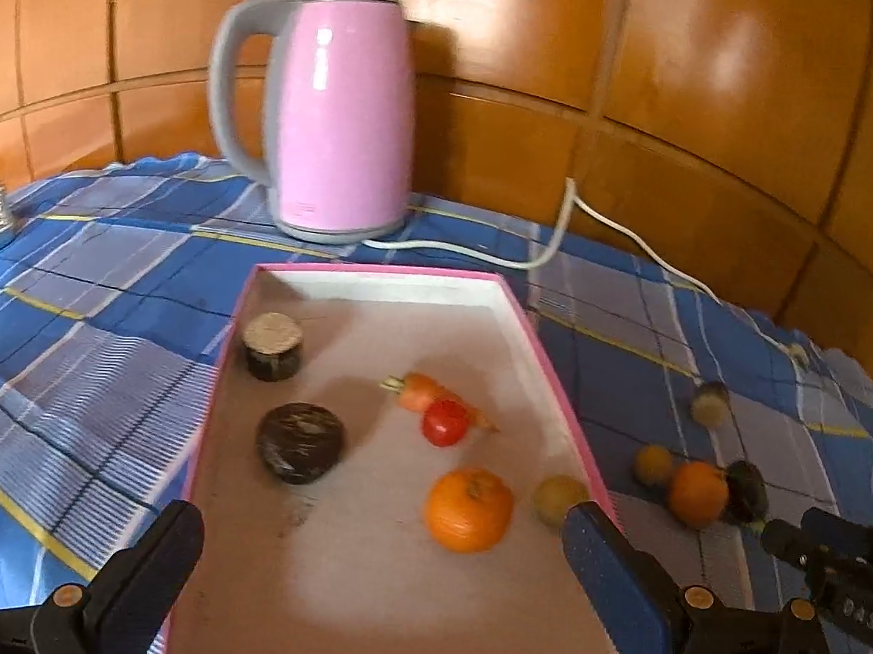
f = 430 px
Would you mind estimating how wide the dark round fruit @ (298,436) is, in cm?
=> 4.2 centimetres
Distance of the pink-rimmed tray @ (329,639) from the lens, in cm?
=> 15.2 centimetres
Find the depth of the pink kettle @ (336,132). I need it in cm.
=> 32.6 centimetres
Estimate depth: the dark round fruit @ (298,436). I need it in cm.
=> 19.9 centimetres
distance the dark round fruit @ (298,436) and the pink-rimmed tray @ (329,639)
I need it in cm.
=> 9.4 centimetres
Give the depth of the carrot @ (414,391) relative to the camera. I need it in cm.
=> 23.7 centimetres
